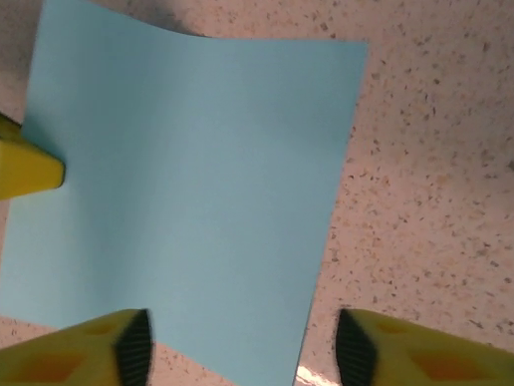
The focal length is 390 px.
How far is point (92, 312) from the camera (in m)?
0.242
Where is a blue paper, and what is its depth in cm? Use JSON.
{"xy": [201, 145], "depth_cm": 24.1}
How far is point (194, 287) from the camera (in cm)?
23.7
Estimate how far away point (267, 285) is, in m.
0.215
